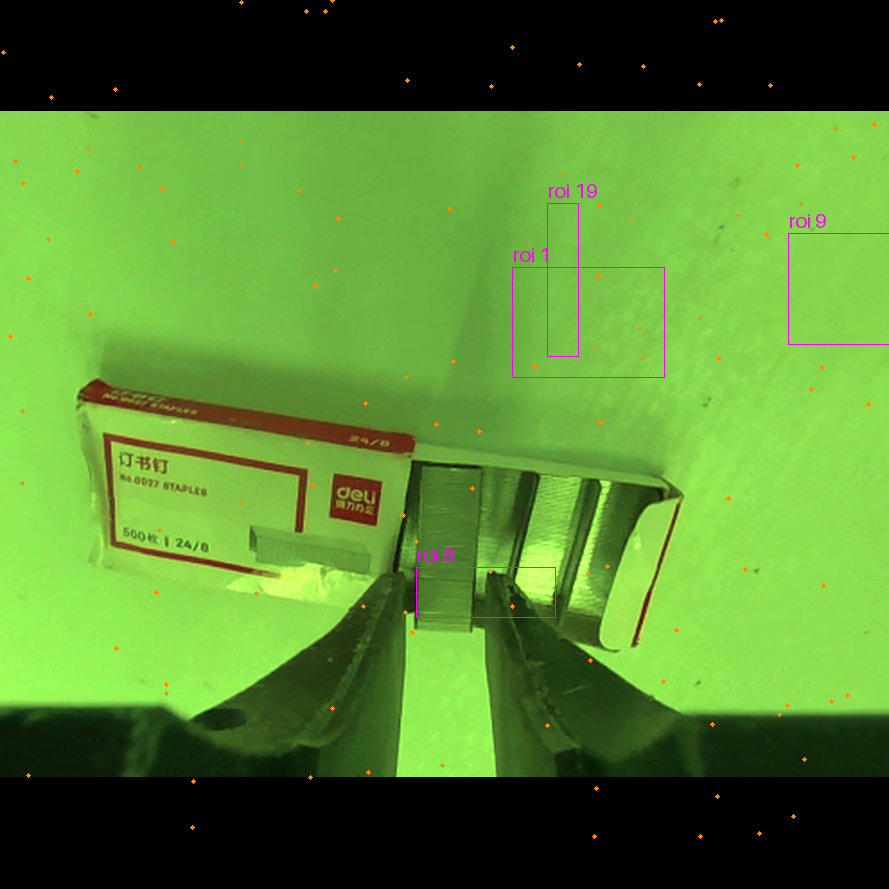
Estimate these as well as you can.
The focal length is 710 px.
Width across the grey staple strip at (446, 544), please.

13mm.

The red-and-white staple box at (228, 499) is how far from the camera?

145mm.

